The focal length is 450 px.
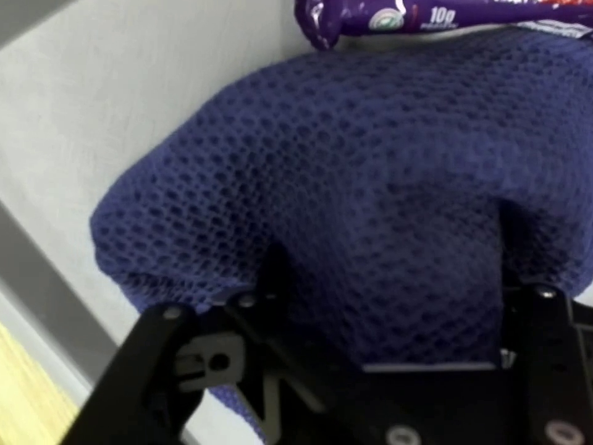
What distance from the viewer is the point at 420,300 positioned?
108 millimetres

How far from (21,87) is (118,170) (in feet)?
0.131

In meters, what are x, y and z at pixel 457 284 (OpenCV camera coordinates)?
(0.039, 0.015, 0.109)

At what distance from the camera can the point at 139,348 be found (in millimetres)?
99

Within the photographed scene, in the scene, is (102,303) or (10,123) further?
(102,303)

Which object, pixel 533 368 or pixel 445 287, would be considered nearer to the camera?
pixel 533 368

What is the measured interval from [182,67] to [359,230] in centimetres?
8.3

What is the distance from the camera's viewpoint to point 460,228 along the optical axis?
11.2cm

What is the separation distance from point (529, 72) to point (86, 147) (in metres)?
0.141

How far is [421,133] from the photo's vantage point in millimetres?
109

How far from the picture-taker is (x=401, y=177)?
0.109 meters

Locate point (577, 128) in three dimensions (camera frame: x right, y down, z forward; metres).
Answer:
(0.077, -0.026, 0.124)

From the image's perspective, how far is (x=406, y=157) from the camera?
0.109 meters

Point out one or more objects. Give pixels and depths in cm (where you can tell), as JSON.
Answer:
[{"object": "gray tray", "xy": [46, 124], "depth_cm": 15.2}, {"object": "honeycomb-textured navy cloth", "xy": [354, 143]}]

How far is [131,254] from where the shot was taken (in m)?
0.136

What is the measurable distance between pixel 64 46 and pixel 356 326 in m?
0.126

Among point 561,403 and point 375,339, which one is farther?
point 375,339

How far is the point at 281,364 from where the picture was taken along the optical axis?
0.090 meters
